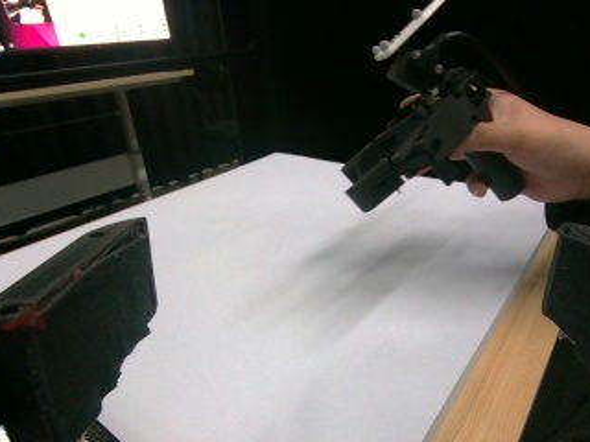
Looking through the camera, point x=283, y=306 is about 35 cm away.
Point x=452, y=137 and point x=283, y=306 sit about 20 cm from each other.
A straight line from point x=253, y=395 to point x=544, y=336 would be 23 cm long.
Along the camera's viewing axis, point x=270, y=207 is 56 cm out.
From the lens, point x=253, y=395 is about 27 cm away.
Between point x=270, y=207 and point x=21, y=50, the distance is 160 cm.
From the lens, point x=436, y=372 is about 27 cm away.
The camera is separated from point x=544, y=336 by 31 cm.
